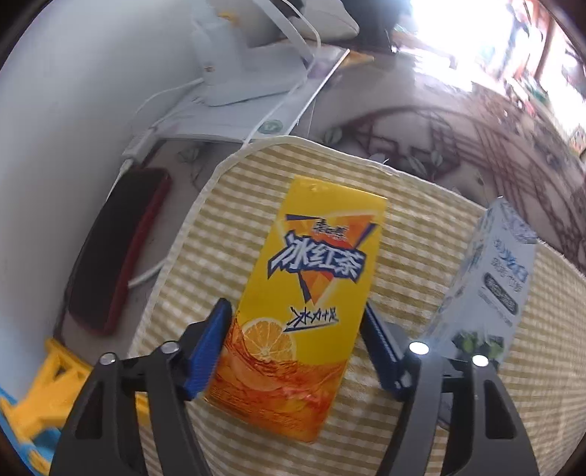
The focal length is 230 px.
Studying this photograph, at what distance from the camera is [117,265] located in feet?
0.52

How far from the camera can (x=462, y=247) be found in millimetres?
146

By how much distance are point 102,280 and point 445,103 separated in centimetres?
47.8

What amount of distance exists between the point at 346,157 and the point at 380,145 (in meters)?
0.04

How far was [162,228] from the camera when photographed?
0.18 metres

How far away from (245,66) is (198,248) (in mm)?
245

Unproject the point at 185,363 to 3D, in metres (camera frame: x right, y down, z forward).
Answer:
(-0.038, 0.044, 0.065)

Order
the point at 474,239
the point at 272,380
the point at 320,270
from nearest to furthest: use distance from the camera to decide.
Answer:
the point at 272,380 → the point at 320,270 → the point at 474,239

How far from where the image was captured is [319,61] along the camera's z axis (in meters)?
0.28

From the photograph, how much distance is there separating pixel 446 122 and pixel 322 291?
279 mm

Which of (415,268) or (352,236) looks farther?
(415,268)

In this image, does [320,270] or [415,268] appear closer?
[320,270]

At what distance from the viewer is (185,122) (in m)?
0.24

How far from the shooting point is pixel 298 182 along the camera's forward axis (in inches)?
5.25

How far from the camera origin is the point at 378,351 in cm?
8.2

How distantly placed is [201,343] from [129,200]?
19.1cm

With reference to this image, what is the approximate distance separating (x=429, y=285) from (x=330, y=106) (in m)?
0.22

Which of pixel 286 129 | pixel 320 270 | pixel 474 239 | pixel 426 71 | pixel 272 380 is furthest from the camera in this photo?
pixel 426 71

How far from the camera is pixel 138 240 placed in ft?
0.56

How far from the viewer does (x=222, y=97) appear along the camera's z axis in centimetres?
24.9

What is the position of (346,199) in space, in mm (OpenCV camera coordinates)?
(30, -22, 125)

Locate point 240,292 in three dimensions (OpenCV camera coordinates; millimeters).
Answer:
(-35, 35, 146)
